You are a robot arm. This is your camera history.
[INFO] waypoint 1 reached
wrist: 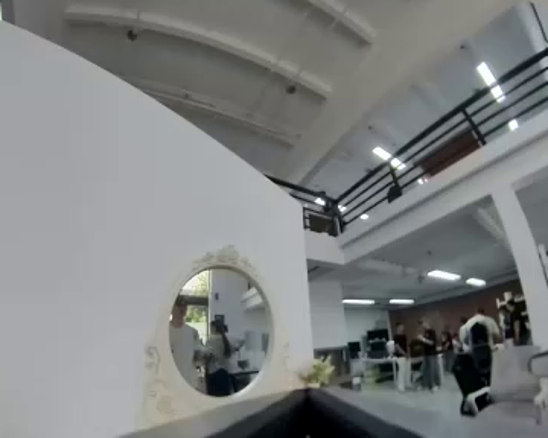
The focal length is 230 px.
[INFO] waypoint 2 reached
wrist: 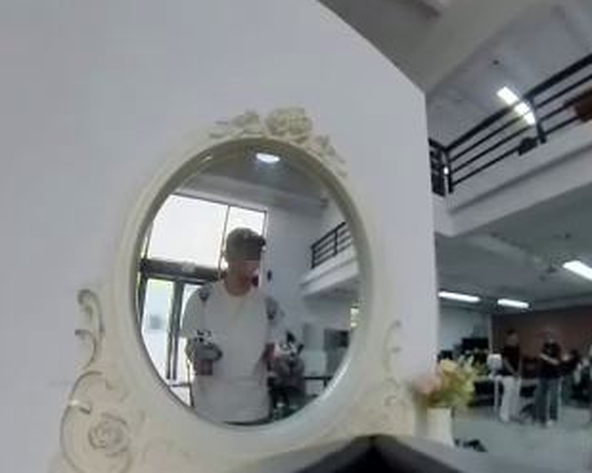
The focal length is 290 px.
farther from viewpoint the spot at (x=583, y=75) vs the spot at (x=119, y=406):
spot at (x=583, y=75)
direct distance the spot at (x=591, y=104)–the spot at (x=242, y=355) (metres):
3.0
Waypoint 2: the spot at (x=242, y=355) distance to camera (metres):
0.5
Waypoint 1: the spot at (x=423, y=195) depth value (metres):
2.3
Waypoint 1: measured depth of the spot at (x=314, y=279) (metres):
4.0
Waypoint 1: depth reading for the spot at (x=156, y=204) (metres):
0.9
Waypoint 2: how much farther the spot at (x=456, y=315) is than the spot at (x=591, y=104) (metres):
2.3
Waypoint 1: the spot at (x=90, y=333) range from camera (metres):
0.6
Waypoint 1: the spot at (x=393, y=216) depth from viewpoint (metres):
2.6
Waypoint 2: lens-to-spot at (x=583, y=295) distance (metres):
3.6
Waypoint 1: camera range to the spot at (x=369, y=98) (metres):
3.4
